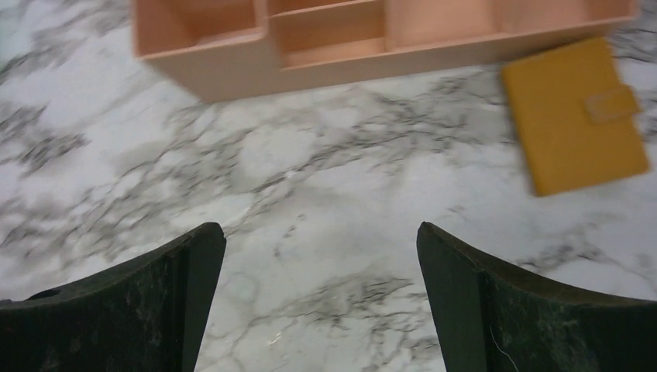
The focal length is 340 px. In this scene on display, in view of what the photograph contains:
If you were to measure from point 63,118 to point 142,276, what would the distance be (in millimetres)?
306

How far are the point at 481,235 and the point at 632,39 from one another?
19.3 cm

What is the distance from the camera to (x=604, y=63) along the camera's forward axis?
238 millimetres

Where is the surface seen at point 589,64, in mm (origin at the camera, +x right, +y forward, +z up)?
(187, 240, 89)

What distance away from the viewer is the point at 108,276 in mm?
88

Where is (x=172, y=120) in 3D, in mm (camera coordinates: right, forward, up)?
(-139, 294, 59)

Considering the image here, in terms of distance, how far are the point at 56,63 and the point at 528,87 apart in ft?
1.344

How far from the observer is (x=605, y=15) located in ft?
0.797

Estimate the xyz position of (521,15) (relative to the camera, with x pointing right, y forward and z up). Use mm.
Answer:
(151, 263, 136)

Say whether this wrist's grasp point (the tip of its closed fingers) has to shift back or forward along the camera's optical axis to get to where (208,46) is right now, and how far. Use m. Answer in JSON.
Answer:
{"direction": "forward", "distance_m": 0.053}

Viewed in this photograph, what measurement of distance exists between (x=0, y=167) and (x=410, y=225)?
374mm

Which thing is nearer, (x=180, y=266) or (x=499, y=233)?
(x=180, y=266)

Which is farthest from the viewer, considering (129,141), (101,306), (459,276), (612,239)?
(129,141)

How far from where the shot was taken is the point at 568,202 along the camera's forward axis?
0.256 meters

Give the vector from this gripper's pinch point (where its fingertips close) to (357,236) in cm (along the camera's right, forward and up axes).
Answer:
(2.7, 12.1, -2.0)

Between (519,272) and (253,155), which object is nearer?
(519,272)

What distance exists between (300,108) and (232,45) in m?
0.090

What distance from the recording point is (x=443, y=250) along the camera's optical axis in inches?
4.50

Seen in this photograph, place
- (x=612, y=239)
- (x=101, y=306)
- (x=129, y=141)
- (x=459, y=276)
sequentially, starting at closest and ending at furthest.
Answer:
(x=101, y=306)
(x=459, y=276)
(x=612, y=239)
(x=129, y=141)

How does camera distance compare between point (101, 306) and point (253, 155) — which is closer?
point (101, 306)

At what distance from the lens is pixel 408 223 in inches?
10.51

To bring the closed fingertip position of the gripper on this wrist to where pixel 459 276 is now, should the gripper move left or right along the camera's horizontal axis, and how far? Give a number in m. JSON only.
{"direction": "right", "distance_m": 0.043}

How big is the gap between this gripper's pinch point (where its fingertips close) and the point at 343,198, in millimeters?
126

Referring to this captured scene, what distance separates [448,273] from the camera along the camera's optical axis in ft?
0.357

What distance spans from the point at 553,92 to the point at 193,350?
0.279 meters

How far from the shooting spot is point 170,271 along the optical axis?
0.101 m

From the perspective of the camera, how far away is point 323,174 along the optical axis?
277 mm
